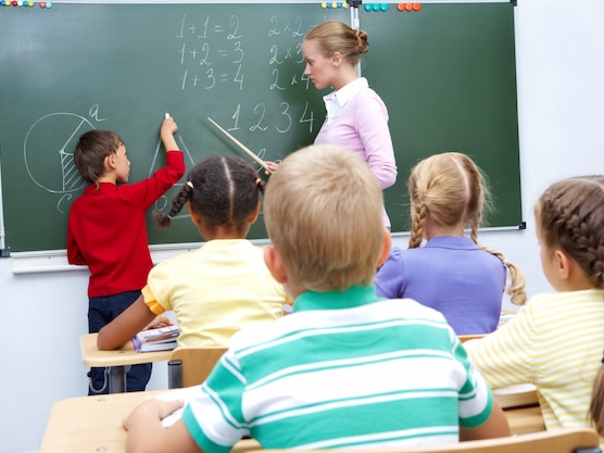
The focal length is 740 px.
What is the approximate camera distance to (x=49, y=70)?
354 cm

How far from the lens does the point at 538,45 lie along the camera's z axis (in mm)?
4234

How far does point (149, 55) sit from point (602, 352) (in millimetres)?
2826

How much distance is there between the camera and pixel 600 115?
438 cm

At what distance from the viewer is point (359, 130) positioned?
3.48 m

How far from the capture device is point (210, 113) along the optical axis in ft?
12.2

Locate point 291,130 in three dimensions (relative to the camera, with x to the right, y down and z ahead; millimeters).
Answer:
(-53, -493, 3822)

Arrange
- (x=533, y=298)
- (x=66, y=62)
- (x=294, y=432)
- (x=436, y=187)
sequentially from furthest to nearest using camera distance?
(x=66, y=62) → (x=436, y=187) → (x=533, y=298) → (x=294, y=432)

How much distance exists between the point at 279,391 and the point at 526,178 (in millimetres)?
3523

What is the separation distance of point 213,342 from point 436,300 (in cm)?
65

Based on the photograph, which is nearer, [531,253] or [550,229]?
[550,229]

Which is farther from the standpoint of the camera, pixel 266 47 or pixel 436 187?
pixel 266 47

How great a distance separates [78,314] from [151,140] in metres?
0.94

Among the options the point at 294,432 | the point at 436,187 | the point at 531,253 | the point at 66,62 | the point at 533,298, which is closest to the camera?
the point at 294,432

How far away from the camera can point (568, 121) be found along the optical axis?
4.31m

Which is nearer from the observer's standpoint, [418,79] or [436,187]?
[436,187]

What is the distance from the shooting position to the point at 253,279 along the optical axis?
6.97 ft

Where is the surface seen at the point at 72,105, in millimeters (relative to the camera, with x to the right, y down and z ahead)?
(-1106, -580, 3565)

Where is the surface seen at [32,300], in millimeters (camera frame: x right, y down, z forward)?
(-1323, 362, 3629)

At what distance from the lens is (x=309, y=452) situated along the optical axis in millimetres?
894

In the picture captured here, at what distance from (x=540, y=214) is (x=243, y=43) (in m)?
2.46

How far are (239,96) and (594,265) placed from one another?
2.55 meters

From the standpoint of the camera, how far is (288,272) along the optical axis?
1.13 m
